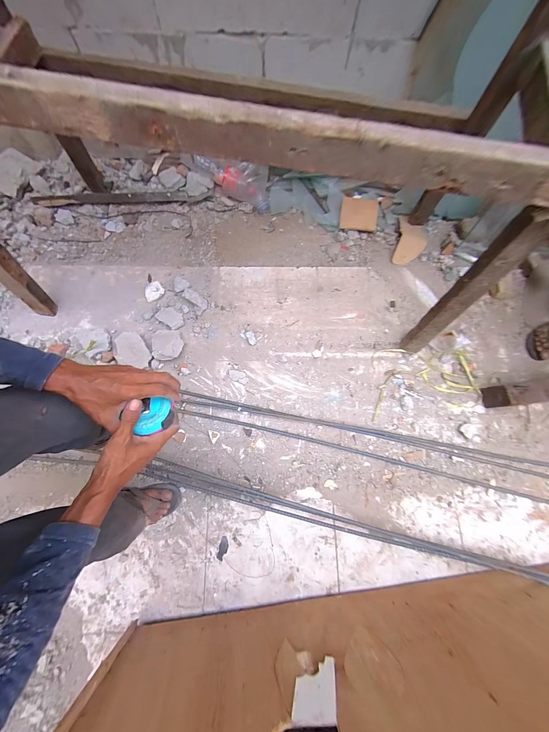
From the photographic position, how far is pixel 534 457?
0.914 metres

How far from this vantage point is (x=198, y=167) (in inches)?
44.81

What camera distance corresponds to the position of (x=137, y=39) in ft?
2.762

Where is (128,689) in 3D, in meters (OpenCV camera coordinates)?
(-0.297, 0.656, 0.533)

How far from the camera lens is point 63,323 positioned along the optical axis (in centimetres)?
99.7

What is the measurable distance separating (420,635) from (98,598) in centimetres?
87.3

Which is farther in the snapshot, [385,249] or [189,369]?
[385,249]

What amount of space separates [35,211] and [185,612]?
1.628 metres

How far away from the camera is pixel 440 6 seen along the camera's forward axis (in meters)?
0.777

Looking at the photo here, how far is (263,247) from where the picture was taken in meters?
1.122

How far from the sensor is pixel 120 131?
15.74 inches

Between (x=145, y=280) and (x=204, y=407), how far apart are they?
1.891ft

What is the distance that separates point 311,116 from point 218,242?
0.828 metres

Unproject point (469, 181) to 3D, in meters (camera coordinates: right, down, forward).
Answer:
(0.296, -0.280, 0.398)

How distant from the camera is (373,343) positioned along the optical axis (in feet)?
3.296

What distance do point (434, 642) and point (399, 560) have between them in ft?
0.805

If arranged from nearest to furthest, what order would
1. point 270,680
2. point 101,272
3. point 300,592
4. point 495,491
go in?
point 270,680, point 300,592, point 495,491, point 101,272

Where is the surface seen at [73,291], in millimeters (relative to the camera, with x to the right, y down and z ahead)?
(-800, -297, 1045)

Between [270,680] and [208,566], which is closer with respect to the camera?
[270,680]

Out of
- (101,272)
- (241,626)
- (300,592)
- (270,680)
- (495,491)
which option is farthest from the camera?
(101,272)

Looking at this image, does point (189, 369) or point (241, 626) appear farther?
point (189, 369)

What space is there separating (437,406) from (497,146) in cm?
78.8

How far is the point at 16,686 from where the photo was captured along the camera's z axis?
0.808 feet
